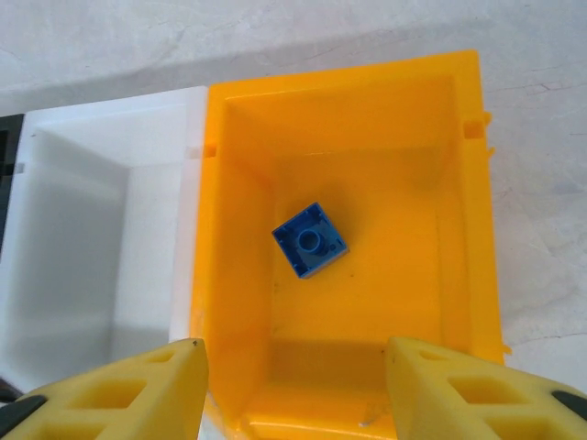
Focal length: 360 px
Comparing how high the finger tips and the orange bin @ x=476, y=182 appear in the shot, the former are lower.
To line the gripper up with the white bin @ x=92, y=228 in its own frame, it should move 13.2 cm to the left and 3.6 cm down.
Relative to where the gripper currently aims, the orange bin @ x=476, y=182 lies 6.9 cm to the right and 2.6 cm up.
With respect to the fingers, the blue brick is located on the right.
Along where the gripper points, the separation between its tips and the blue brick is 11.3 cm.
